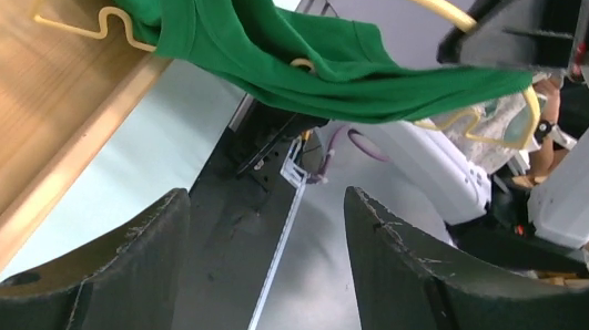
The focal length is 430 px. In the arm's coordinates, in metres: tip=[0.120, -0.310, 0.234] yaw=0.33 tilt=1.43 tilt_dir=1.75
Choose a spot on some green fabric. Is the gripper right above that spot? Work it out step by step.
Green fabric: at (197, 1)
Where the gripper would land: (31, 282)
Gap right in the image ≈ 0.010 m
Gap up in the image ≈ 0.151 m
Image right, in the arm's axes = (cos(yaw), sin(yaw)) = (cos(0.33), sin(0.33)) = (0.946, 0.324)
Image up, in the arm's axes = (-sin(yaw), cos(yaw)) = (-0.324, 0.946)
Move = gap right × image right + gap up × image up = 0.010 × (0.946, 0.324) + 0.151 × (-0.324, 0.946) = (-0.039, 0.146) m
Goal = tip + move = (0.120, -0.310) + (-0.039, 0.146) = (0.081, -0.164) m
Distance to move = √((-0.039)² + 0.146²) = 0.151 m
Lined up (within 0.02 m)? 0.151 ≥ 0.02, so no
